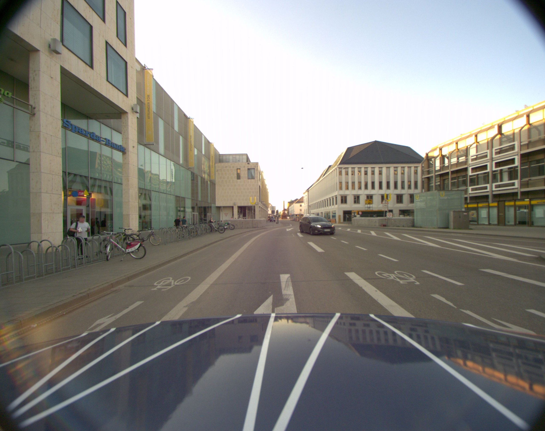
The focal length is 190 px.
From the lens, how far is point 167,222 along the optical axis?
78.6 feet

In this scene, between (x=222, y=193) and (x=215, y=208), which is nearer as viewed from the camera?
(x=222, y=193)

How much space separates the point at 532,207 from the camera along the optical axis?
20767mm

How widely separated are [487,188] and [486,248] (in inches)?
919

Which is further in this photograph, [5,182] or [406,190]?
[406,190]

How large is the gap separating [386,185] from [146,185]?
149ft

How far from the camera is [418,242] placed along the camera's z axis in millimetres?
10118

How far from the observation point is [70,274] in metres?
5.84

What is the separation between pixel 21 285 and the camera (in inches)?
194

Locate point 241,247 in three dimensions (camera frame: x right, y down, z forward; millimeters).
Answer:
(-1729, 1611, 10238)

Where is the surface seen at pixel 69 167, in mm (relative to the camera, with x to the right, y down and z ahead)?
(-13659, -3383, 12840)

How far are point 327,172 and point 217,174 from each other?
30627 mm

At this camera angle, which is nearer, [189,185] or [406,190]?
[189,185]

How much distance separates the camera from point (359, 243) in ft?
33.8

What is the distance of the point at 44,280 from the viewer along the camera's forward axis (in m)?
5.33

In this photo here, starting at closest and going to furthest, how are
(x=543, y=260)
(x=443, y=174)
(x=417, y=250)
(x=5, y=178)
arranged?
(x=543, y=260)
(x=417, y=250)
(x=5, y=178)
(x=443, y=174)

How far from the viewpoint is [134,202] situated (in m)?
14.2

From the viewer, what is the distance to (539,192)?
779 inches

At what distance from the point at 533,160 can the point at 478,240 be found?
19035mm

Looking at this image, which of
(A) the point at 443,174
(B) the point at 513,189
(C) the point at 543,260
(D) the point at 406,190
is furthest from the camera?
(D) the point at 406,190

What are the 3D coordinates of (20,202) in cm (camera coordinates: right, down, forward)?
(-1369, -83, 1035)

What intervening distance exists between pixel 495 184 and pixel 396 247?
25494mm

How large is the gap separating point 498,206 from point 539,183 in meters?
4.27
